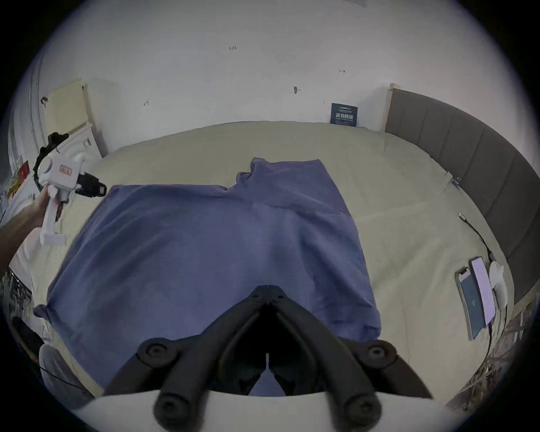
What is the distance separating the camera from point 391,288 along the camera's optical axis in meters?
0.154

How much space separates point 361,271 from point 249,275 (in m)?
0.135

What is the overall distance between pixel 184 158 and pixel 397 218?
57.1 cm

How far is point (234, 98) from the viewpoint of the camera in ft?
2.448

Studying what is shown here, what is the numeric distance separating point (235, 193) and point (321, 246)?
15.7cm

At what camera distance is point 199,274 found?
16.8 cm

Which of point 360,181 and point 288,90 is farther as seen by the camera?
point 288,90

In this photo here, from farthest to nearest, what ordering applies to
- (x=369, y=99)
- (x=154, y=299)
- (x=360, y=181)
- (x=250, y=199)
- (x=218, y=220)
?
(x=369, y=99), (x=360, y=181), (x=250, y=199), (x=218, y=220), (x=154, y=299)

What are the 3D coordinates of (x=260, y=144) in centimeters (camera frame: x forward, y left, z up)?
(47.2, 2.9, 22.5)

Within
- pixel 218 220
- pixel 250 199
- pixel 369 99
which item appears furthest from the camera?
pixel 369 99

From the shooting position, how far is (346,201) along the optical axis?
26.6cm

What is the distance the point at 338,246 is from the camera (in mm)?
193

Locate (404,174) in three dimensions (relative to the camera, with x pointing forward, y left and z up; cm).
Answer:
(33.3, -37.3, 11.7)

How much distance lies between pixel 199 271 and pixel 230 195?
0.440 feet

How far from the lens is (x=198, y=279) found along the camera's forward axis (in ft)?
0.536

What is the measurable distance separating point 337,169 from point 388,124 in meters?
0.784

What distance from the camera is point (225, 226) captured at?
213 mm

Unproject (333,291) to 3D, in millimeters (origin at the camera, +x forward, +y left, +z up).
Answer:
(158, -72, -84)

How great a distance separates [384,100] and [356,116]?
253 mm

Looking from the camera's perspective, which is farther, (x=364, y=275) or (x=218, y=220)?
(x=218, y=220)

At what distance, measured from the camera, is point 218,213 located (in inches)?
8.97

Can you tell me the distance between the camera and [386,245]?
0.648ft
